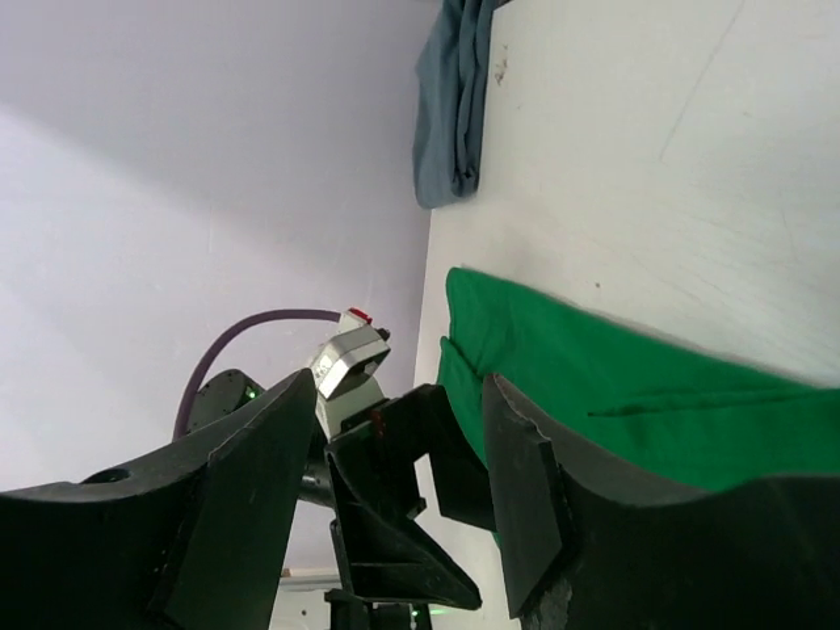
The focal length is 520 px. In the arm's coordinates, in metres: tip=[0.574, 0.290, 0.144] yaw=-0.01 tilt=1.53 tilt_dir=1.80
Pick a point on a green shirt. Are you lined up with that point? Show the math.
Green shirt: pixel (643, 387)
Spot straight below the gripper: (729, 401)
Offset right in the image ≈ -0.045 m
Offset up in the image ≈ 0.019 m
Image right, in the arm's axes = (cos(yaw), sin(yaw)) = (cos(-0.01), sin(-0.01)) = (1.000, -0.010)
Image up, in the arm's axes = (-sin(yaw), cos(yaw)) = (0.010, 1.000)
Move = offset right × image right + offset up × image up = -0.045 × (1.000, -0.010) + 0.019 × (0.010, 1.000) = (-0.045, 0.019) m
Goal = tip + move = (0.574, 0.290) + (-0.045, 0.019) = (0.529, 0.309) m
Distance to move = √((-0.045)² + 0.019²) = 0.049 m
Lined up (within 0.02 m)? 0.049 ≥ 0.02, so no
